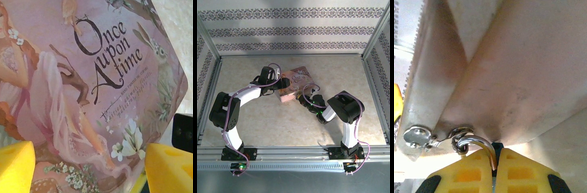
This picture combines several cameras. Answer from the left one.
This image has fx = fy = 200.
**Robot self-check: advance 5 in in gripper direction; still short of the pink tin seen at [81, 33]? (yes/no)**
no

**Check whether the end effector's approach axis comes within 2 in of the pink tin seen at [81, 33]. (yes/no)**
yes

